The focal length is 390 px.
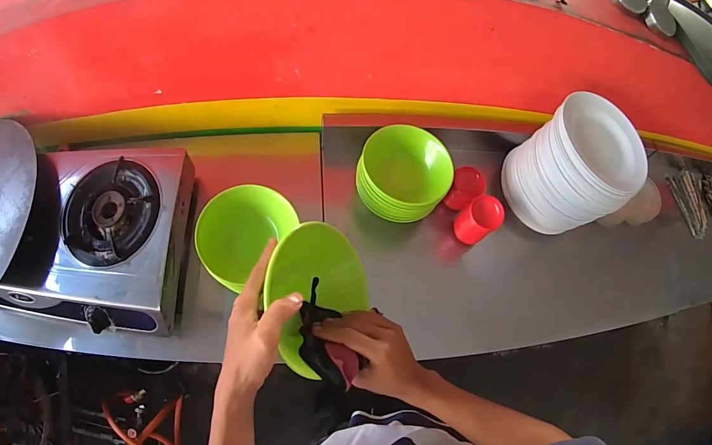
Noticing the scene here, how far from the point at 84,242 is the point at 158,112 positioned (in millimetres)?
355

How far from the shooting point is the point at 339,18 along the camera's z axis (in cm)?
58.5

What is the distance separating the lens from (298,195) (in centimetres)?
83.3

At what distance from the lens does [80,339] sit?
2.030 ft

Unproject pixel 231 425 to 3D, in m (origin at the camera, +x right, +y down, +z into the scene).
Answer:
(-0.119, 0.199, 0.329)

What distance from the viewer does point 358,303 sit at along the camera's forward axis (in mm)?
486

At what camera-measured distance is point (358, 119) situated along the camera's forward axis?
0.814m

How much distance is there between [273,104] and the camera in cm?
79.3

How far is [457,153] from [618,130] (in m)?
0.468

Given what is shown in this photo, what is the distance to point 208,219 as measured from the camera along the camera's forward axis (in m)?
0.600

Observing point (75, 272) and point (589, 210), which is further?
point (589, 210)

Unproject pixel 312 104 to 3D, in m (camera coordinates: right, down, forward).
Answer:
(-0.088, -0.247, 0.786)

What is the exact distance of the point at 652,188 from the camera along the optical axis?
0.845m

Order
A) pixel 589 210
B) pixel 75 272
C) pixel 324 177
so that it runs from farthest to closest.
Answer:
pixel 324 177, pixel 589 210, pixel 75 272

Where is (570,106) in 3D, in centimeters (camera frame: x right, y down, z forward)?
(40.5, -21.7, 62.8)

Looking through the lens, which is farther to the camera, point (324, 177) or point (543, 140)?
point (324, 177)

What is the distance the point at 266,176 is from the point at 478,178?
46.0 centimetres

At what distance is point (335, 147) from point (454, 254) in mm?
358

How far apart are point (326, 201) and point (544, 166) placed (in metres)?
0.454

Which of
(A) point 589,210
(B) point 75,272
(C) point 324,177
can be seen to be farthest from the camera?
(C) point 324,177

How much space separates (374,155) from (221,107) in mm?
369

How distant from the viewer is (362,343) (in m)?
0.414
